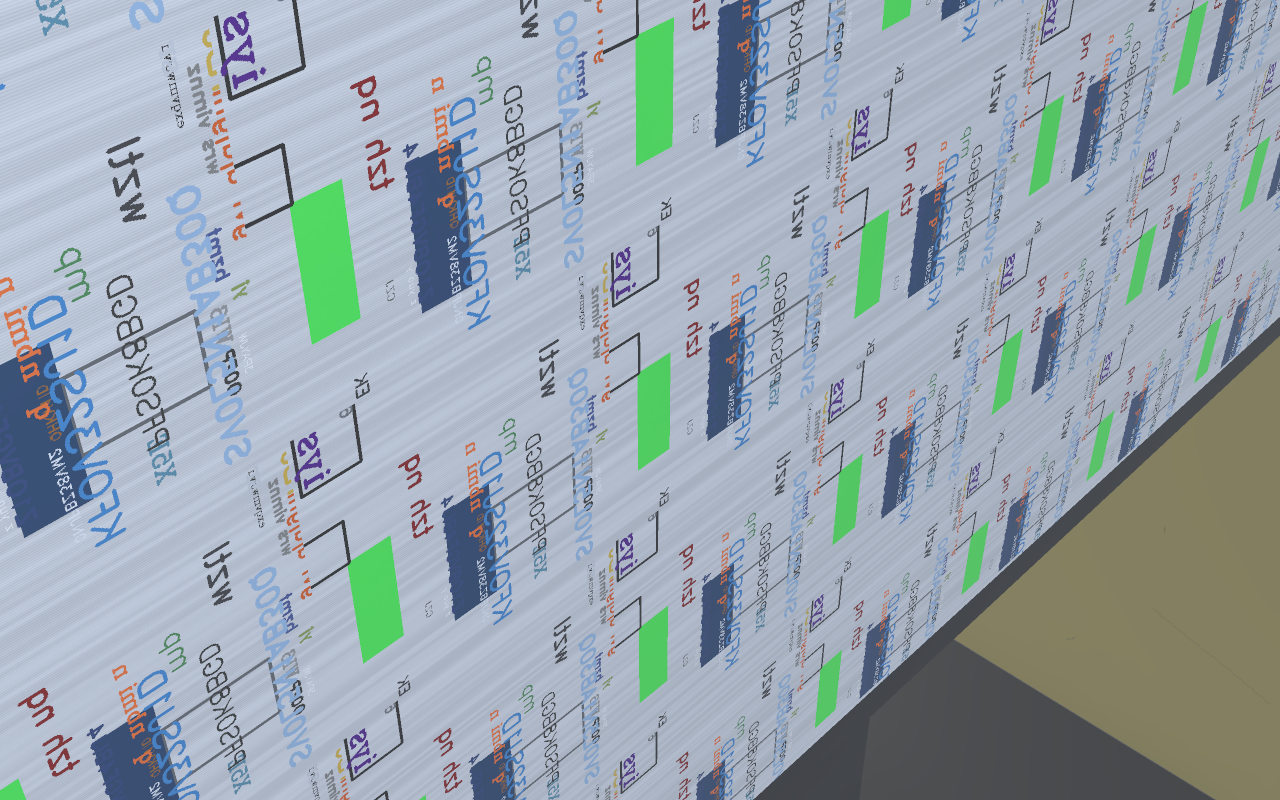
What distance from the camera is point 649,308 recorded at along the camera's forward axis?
24.7cm

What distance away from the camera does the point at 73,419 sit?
0.18 metres

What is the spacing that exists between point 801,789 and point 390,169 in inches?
9.95

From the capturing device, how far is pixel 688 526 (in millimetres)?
285

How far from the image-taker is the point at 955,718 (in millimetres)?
484

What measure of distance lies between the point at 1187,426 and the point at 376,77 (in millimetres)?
477

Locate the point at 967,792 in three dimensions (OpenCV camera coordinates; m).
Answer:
(0.092, 0.110, 0.463)

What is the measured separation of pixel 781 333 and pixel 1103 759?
249 millimetres

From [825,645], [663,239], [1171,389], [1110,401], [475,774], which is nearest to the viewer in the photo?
[663,239]

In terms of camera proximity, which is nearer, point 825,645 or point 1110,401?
point 825,645

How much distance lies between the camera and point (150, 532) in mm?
191

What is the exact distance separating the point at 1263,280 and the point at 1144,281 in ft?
0.29

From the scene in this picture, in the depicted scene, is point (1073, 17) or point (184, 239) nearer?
point (184, 239)

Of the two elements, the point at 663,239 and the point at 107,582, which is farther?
the point at 663,239

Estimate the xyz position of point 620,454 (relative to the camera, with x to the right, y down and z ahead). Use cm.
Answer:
(-0.3, 0.9, 25.9)

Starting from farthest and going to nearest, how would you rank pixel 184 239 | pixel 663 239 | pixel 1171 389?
pixel 1171 389 > pixel 663 239 > pixel 184 239

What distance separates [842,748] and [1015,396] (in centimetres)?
10.4

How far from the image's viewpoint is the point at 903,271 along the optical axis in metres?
0.30

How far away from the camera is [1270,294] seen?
479 millimetres

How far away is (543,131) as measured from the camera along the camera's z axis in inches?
8.33

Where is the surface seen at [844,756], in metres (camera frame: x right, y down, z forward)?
(0.051, 0.090, 0.416)

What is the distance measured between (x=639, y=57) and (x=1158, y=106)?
0.18m

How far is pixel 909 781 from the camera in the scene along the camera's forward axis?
1.531ft
